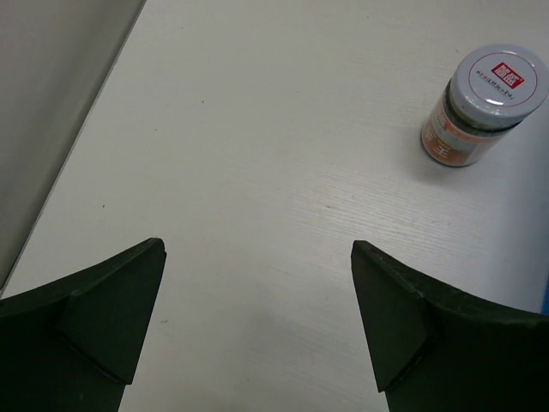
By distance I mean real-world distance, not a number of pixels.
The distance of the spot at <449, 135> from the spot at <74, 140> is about 41.5 centimetres.
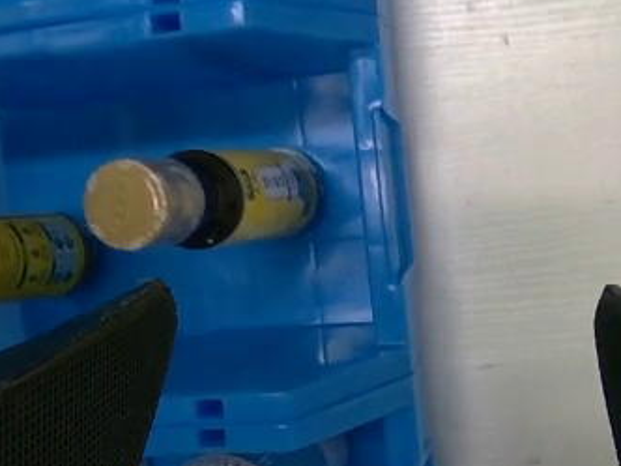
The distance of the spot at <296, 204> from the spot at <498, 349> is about 12.3 centimetres.
